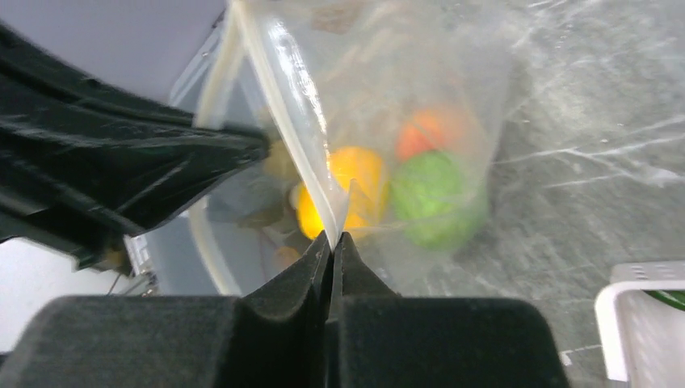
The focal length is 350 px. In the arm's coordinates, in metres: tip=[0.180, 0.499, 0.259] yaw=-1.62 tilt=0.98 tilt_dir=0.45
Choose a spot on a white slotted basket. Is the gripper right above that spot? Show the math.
White slotted basket: pixel (640, 325)
Where the gripper would land: (486, 200)
Error right in the picture: about 0.122 m
Error up in the picture: about -0.096 m
Picture right, in the arm's axes = (cos(yaw), sin(yaw)) = (cos(-1.62), sin(-1.62)) = (-0.049, -0.999)
Picture up, in the arm's axes = (-sin(yaw), cos(yaw)) = (0.999, -0.049)
Move = error right * picture right + error up * picture up = 0.122 * (-0.049, -0.999) + (-0.096) * (0.999, -0.049) = (-0.102, -0.117) m
New position = tip + move = (0.180, 0.499) + (-0.102, -0.117) = (0.078, 0.382) m
Distance to move = sqrt((-0.102)^2 + (-0.117)^2) = 0.155 m
Lined up (within 0.02 m)? 0.155 >= 0.02, so no
